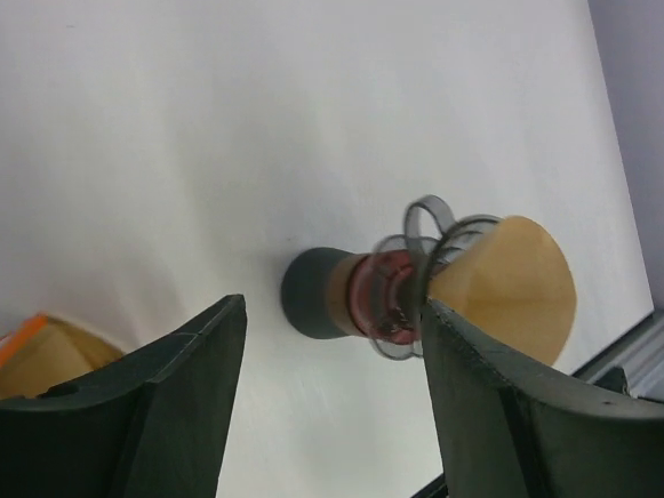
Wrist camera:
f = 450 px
depth from camera for the filter at (505, 280) Answer: 0.249 m
Determine the distance from the dripper at (444, 251) to the filter at (505, 280). Answer: 0.038 m
Estimate how far pixel (101, 401) lies from pixel (135, 207) in the physical scene. Answer: 0.330 m
